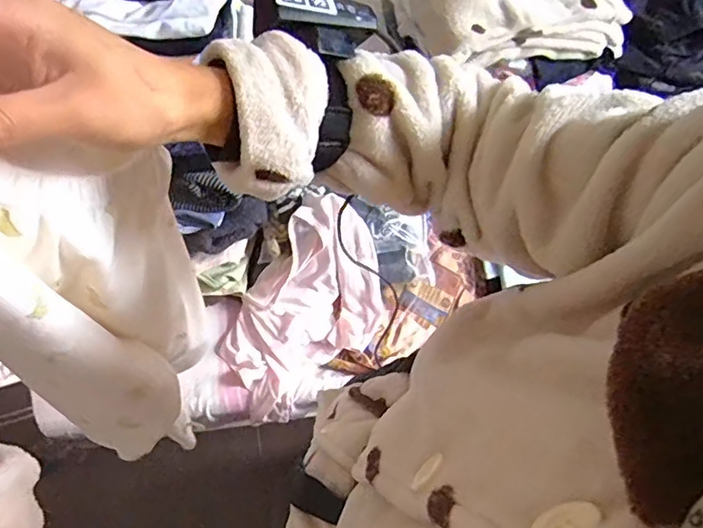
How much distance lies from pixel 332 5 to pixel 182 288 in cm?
25.8

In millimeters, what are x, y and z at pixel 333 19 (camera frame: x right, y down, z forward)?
(-12, -137, 313)

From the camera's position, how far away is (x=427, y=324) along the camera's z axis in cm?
104.6

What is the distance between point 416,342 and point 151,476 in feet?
1.993

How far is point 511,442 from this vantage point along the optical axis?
22.6 centimetres

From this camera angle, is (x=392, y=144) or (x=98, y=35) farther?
(x=392, y=144)

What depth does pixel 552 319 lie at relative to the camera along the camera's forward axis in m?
0.296

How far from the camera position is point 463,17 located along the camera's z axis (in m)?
0.842

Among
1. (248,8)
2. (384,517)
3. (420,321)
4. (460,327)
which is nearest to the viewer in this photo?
(384,517)

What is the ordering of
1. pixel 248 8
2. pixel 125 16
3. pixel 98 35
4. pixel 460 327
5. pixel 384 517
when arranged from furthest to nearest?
pixel 248 8 → pixel 125 16 → pixel 460 327 → pixel 384 517 → pixel 98 35

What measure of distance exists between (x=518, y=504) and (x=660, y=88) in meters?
1.227

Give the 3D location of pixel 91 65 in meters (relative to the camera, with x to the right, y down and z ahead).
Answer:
(-0.110, -0.083, 0.222)

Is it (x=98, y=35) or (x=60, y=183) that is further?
(x=60, y=183)

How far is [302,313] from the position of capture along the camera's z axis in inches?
39.08

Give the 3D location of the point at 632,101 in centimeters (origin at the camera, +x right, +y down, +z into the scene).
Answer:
(14.6, -8.5, 30.6)

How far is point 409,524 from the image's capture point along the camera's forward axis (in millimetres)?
250

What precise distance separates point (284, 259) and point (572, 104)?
69.2cm

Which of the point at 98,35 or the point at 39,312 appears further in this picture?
the point at 39,312

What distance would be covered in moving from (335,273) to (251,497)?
1.948 feet

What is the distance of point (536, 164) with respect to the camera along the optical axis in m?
0.297

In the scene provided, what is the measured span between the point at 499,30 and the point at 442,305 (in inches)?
18.52

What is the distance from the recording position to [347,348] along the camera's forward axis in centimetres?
98.0

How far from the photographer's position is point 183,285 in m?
0.460
